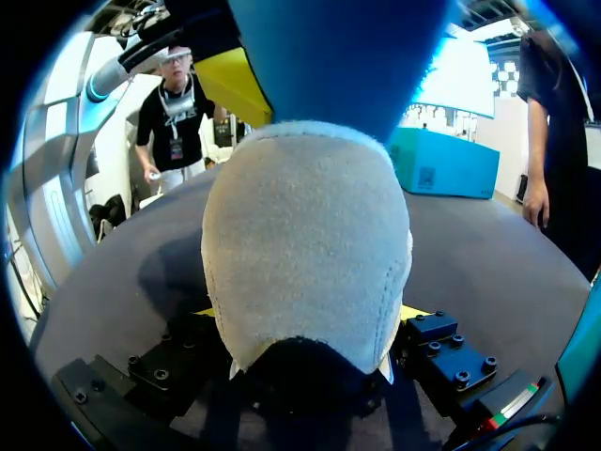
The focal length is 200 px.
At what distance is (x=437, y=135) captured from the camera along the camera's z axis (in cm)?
31.4

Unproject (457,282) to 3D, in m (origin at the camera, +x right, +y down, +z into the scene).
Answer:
(0.142, 0.051, 0.152)

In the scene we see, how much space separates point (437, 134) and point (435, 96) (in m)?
1.25

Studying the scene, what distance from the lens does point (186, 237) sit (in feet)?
0.77

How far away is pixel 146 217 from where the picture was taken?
304 mm

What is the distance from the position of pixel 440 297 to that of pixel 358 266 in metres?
0.14

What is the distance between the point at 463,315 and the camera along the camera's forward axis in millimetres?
118

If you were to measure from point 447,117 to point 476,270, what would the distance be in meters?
4.97

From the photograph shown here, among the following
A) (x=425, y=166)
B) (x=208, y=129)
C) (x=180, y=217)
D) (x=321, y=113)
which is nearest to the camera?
(x=321, y=113)

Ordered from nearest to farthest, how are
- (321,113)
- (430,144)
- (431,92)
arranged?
(321,113) → (430,144) → (431,92)

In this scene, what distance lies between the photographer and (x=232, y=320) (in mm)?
55

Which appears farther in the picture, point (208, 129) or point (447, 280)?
point (208, 129)

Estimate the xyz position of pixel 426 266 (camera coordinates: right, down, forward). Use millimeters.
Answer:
(117, 37, 178)

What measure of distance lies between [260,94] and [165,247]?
25.1 centimetres

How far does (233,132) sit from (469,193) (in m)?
4.72

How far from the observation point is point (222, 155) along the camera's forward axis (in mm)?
3762

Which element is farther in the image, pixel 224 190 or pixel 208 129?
pixel 208 129

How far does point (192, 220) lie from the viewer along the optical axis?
0.28 meters

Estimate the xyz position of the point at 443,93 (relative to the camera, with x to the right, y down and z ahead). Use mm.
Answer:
(953, -1008, 947)

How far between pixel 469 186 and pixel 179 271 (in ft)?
1.91

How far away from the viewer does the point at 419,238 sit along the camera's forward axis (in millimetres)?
227

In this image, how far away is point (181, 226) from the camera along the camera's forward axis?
26.3cm
